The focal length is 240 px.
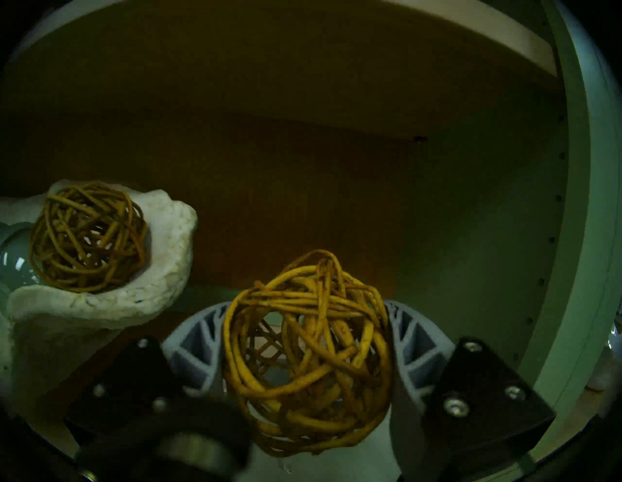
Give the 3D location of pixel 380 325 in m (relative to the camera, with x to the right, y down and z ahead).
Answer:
(0.029, 0.035, 0.093)

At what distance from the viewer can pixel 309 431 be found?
0.243 feet

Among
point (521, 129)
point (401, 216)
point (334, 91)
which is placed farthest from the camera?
point (401, 216)

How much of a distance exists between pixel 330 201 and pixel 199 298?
275 millimetres

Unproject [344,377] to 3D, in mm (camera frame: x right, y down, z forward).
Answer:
(13, 48, 78)

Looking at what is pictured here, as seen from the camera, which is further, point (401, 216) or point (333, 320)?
point (401, 216)

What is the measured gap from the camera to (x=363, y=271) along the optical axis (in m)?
0.41

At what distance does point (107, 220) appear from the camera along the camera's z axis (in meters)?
0.14

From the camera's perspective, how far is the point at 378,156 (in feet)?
1.22

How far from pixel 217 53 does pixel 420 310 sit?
14.79 inches

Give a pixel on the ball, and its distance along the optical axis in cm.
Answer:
[308,350], 8.2 cm

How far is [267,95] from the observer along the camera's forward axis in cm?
26.0

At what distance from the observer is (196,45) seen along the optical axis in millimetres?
156

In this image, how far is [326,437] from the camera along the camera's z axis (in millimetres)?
74

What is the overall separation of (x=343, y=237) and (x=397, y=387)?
0.33 meters

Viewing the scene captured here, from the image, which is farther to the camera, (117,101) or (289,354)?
(117,101)

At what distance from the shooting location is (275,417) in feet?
0.25

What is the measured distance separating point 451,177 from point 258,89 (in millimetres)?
253
